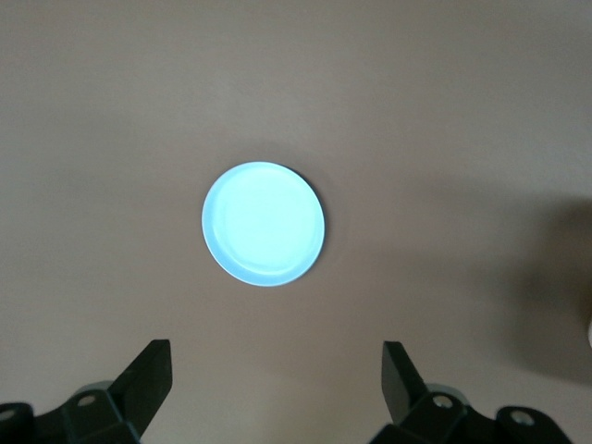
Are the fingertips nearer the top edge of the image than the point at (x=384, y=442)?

yes

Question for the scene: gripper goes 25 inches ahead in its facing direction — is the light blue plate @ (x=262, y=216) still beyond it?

no

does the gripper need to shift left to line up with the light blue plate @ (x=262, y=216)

yes

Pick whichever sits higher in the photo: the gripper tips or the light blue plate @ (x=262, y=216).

the light blue plate @ (x=262, y=216)

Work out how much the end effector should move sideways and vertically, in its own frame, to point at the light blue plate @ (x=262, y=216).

left: 1.8 inches / up: 1.7 inches

